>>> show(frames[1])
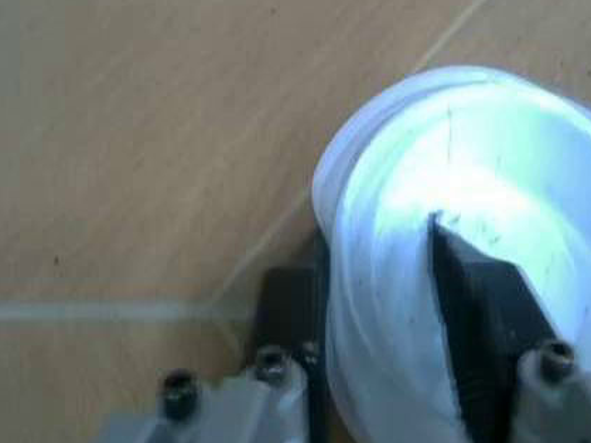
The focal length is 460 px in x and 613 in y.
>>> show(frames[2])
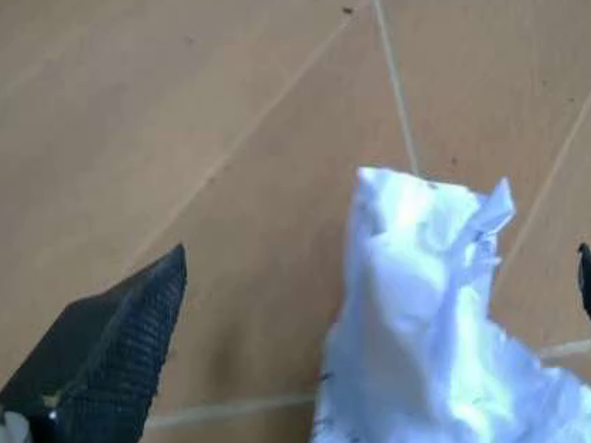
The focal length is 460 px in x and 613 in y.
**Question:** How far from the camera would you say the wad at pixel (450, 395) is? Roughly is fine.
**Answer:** 16 centimetres

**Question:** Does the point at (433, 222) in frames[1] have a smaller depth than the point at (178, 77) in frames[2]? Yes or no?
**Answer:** Yes

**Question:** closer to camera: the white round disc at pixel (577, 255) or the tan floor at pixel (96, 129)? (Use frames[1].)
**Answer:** The white round disc

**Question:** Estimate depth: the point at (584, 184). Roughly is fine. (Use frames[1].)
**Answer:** 14 centimetres

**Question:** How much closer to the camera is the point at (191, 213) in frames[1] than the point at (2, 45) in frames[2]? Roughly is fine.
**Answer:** 20 centimetres

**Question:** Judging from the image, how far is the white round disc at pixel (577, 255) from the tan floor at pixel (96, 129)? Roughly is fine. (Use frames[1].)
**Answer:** 17 centimetres

